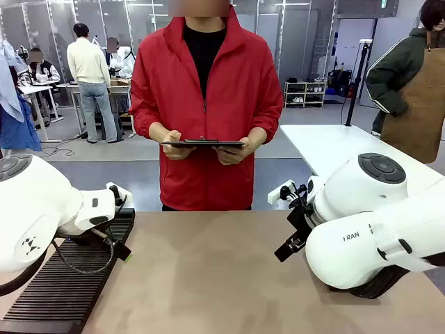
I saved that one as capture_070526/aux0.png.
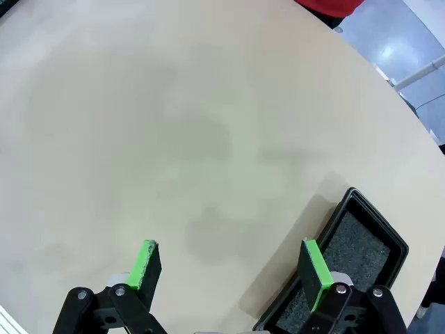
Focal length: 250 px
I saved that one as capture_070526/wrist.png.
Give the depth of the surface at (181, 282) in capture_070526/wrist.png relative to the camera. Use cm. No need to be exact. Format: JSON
{"value_cm": 24}
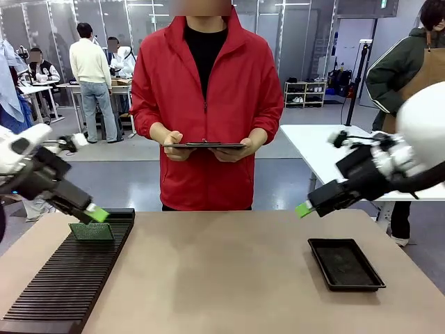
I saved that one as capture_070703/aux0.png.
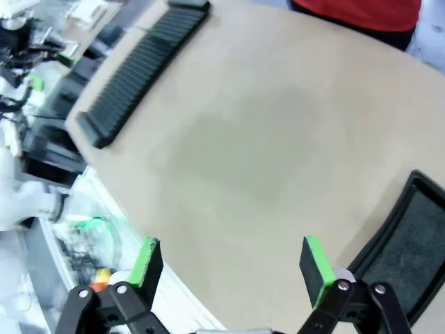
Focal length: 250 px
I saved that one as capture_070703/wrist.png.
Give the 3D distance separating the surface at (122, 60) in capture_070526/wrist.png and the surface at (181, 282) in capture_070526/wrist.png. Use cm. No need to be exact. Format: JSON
{"value_cm": 26}
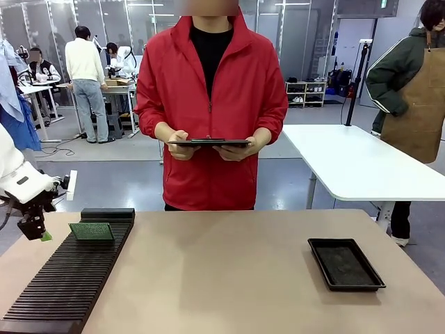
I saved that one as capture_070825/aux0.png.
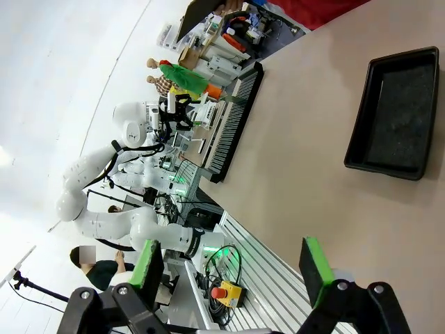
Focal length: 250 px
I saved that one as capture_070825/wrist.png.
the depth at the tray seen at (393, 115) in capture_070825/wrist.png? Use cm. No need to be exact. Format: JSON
{"value_cm": 30}
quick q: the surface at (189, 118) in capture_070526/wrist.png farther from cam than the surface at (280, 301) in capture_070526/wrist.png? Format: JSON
{"value": true}
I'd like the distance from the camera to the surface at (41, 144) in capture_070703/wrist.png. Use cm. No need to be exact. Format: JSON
{"value_cm": 167}
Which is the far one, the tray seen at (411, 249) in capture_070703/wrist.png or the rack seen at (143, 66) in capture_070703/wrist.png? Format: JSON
{"value": "rack"}
